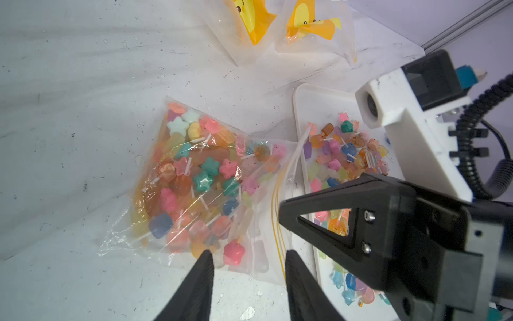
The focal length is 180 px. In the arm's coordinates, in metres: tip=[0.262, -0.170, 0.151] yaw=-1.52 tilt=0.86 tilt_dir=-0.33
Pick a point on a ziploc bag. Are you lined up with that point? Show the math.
Ziploc bag: at (203, 192)
Where the gripper would land, going straight down: (211, 239)
Offset right in the image ≈ -0.012 m
Offset up in the image ≈ 0.048 m
Image right, in the arm's axes = (cos(yaw), sin(yaw)) = (cos(-1.52), sin(-1.52)) = (0.051, -0.999)
Image up, in the arm's axes = (-sin(yaw), cos(yaw)) = (0.999, 0.051)
Move = offset right * image right + offset up * image up = -0.012 * (0.051, -0.999) + 0.048 * (0.999, 0.051) = (0.047, 0.014) m
Goal = tip + move = (0.262, -0.170) + (0.047, 0.014) = (0.309, -0.156) m
Length of the move = sqrt(0.047^2 + 0.014^2) = 0.049 m
Lined up (within 0.02 m)? 0.049 >= 0.02, so no
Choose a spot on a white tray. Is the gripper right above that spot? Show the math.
White tray: at (319, 104)
Where the gripper would land, going straight down: (211, 239)
Offset right in the image ≈ 0.186 m
Offset up in the image ≈ 0.209 m
Image right, in the arm's axes = (cos(yaw), sin(yaw)) = (cos(-1.52), sin(-1.52)) = (0.051, -0.999)
Image up, in the arm's axes = (-sin(yaw), cos(yaw)) = (0.999, 0.051)
Move = offset right * image right + offset up * image up = 0.186 * (0.051, -0.999) + 0.209 * (0.999, 0.051) = (0.218, -0.175) m
Goal = tip + move = (0.262, -0.170) + (0.218, -0.175) = (0.480, -0.345) m
Length of the move = sqrt(0.218^2 + (-0.175)^2) = 0.280 m
Lined up (within 0.02 m)? 0.280 >= 0.02, so no
